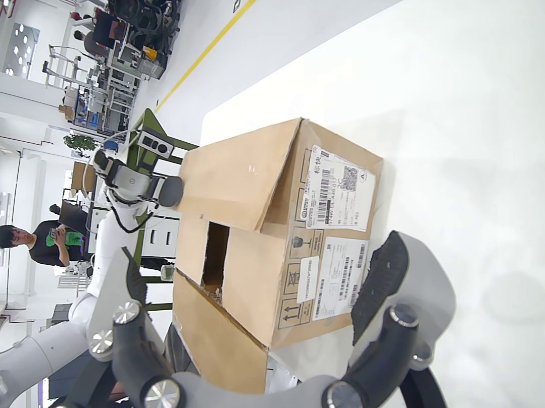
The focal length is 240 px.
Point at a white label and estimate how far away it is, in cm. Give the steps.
Pixel: (344, 255)
Endpoints: (333, 315), (347, 238)
Size in pixels = √((347 − 333)² + (315 − 238)²) = 78 px
Physical size ≈ 9.9 cm
Distance = focal length × physical size ÷ size in pixels = 240 × 9.9 ÷ 78 = 30.5 cm
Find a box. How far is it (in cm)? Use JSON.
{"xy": [277, 206], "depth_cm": 24.2}
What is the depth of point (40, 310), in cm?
498.5
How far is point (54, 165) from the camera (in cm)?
527.7
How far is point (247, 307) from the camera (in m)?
0.273
